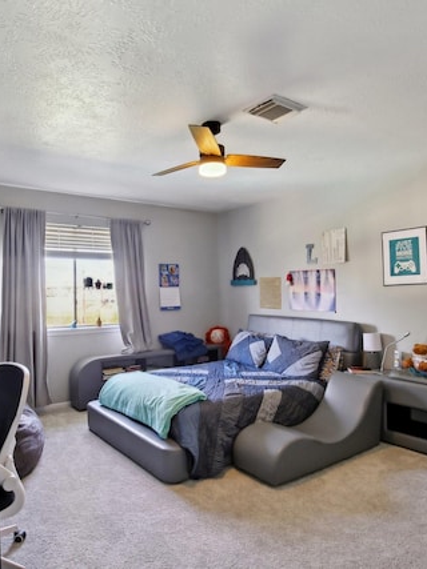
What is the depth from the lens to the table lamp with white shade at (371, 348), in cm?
388.1
